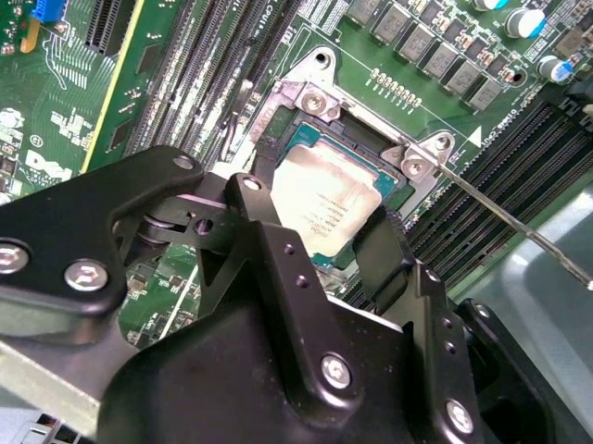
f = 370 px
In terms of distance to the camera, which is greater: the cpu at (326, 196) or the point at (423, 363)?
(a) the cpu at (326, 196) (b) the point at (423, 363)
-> a
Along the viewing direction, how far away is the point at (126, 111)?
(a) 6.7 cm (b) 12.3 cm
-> b
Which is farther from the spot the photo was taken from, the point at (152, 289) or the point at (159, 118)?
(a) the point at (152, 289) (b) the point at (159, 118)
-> a
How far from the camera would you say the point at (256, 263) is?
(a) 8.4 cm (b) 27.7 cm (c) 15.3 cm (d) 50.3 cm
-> a
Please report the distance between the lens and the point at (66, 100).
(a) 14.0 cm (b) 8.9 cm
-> a
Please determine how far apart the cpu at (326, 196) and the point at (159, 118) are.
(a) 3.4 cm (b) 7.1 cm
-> b
